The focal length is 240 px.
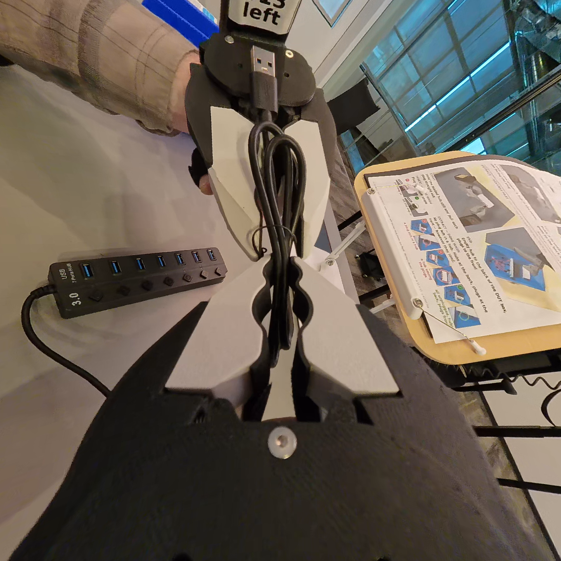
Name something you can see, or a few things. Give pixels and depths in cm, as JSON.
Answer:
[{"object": "white table", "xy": [91, 182], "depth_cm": 27.3}, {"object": "printed sheet", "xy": [455, 258], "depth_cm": 33.2}, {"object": "black multi-port USB hub", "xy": [136, 279], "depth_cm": 24.1}]

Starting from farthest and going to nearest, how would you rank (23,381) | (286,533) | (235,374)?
(23,381)
(235,374)
(286,533)

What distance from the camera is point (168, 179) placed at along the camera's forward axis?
34.8cm

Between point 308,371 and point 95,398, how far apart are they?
0.221 metres

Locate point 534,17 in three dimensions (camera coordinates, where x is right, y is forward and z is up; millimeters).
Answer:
(3635, 3368, 3756)

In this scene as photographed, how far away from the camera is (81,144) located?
28.3 centimetres

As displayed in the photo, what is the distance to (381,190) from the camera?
1.281 feet

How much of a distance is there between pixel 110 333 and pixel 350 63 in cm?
573.8

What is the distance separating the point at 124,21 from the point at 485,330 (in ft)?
1.531

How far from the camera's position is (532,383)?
1.477 m

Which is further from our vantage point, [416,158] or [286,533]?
[416,158]

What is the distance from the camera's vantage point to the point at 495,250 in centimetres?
33.3

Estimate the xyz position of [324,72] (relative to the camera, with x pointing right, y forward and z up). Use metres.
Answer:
(0.797, 4.293, 3.786)

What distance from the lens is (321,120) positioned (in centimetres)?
15.8

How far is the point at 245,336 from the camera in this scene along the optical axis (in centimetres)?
7.9

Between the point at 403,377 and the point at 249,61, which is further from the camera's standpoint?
the point at 249,61

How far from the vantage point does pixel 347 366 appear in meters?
0.070
